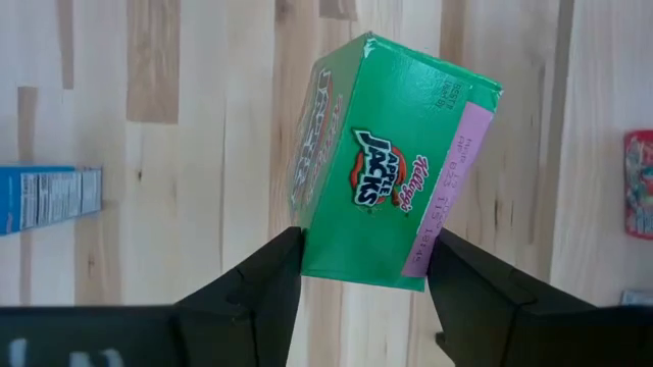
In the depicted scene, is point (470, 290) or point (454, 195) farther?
point (454, 195)

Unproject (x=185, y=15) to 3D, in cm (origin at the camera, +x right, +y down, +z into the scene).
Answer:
(-13.5, -16.1, 30.8)

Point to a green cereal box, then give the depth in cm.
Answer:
[388,173], 9.6 cm

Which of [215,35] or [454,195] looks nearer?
[454,195]

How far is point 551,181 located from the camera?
0.224 metres

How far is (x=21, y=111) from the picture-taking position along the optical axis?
289 millimetres

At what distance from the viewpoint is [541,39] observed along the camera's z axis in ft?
1.224

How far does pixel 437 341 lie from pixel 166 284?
29.5 cm

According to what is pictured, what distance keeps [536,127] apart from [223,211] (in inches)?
14.14

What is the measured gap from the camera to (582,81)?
8.52 inches

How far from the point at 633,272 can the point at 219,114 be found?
357mm

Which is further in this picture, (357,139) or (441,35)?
(441,35)

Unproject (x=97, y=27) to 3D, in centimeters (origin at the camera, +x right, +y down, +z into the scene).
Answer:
(-21.0, -14.4, 29.6)

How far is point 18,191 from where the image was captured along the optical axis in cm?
20.3

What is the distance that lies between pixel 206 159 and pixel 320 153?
240 mm

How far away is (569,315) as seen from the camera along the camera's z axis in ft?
0.150

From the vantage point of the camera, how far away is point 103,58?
11.74 inches

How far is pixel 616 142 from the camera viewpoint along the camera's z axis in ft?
0.732
